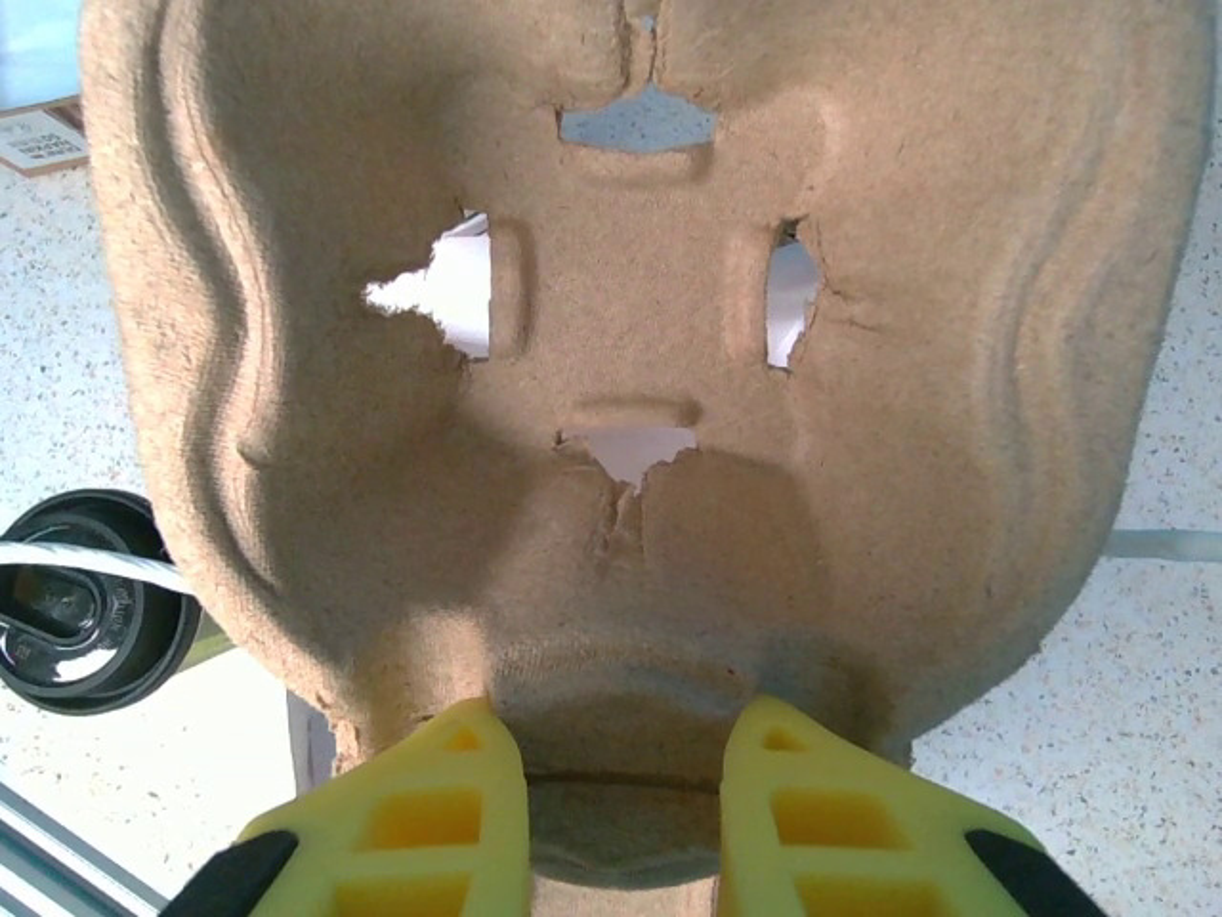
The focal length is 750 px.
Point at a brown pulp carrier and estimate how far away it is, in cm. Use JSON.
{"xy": [632, 287], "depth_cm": 10.4}
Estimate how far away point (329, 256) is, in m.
0.082
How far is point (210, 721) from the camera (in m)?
0.396
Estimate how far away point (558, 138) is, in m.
0.097
